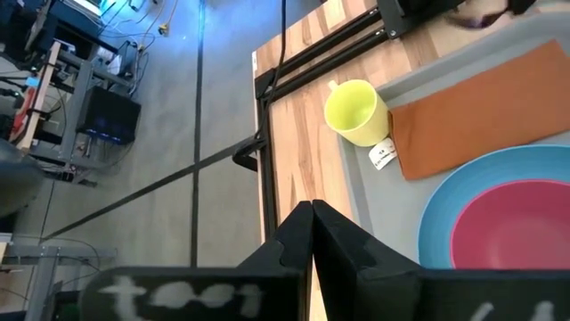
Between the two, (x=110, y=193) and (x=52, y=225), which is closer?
(x=110, y=193)

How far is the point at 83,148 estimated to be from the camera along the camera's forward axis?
3300mm

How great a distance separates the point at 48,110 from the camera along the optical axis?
304.8cm

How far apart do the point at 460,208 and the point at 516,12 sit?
0.303 metres

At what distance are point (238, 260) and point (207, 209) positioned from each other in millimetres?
520

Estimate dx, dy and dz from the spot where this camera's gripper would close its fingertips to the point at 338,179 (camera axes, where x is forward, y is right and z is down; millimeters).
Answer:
(412, 84, 10)

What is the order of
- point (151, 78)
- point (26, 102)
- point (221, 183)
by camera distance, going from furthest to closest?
1. point (151, 78)
2. point (26, 102)
3. point (221, 183)

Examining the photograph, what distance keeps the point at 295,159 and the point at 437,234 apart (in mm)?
301

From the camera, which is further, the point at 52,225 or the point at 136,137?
the point at 52,225

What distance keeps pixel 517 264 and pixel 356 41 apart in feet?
1.470

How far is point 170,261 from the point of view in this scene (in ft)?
7.261

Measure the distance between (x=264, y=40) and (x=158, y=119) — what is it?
150.7cm

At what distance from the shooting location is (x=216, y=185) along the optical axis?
7.007 ft

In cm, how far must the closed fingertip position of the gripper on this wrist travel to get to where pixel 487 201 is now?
29.3

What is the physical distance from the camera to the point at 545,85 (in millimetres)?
365

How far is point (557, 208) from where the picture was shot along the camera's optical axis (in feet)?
0.970

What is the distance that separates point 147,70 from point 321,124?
370.3 cm

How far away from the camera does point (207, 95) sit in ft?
8.500

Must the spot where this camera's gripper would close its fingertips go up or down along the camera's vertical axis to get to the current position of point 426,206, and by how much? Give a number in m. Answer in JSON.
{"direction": "down", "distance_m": 0.038}

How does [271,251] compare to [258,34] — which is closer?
[271,251]

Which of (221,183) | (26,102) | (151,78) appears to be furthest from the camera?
(151,78)

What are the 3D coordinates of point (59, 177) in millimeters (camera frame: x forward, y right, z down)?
(3314, -2642, 167)

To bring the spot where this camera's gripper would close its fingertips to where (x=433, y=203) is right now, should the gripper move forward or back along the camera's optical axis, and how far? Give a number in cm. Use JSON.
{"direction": "forward", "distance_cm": 27.6}

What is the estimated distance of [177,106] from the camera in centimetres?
288.0

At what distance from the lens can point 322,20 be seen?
0.663 m

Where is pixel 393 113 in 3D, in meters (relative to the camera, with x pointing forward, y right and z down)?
(0.461, 0.170, -0.080)

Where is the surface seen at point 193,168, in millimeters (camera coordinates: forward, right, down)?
(2386, -770, 38)
